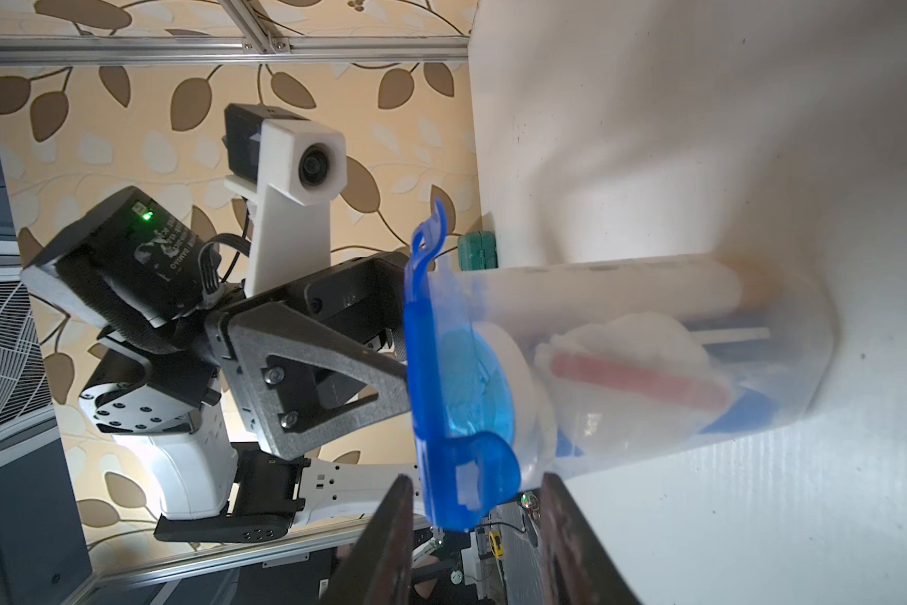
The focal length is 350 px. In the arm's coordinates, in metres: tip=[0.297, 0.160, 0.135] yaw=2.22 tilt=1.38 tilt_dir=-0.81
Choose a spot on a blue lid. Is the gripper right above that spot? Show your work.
Blue lid: pixel (458, 386)
Going straight down, the gripper lands at: (859, 420)
Offset right in the picture ~ -0.019 m
Offset up in the picture ~ 0.020 m
Picture right, in the arm's axes = (cos(yaw), sin(yaw)) = (cos(2.22), sin(2.22)) = (-0.605, 0.797)
Picture up, in the arm's axes = (-sin(yaw), cos(yaw)) = (-0.797, -0.605)
Move = offset right * picture right + offset up * picture up = -0.019 * (-0.605, 0.797) + 0.020 * (-0.797, -0.605) = (-0.004, -0.027) m
New position = tip + move = (0.297, 0.160) + (-0.004, -0.027) = (0.293, 0.133) m
Length of the move = sqrt((-0.004)**2 + (-0.027)**2) = 0.027 m
Lined up (within 0.02 m)? 0.027 >= 0.02, so no
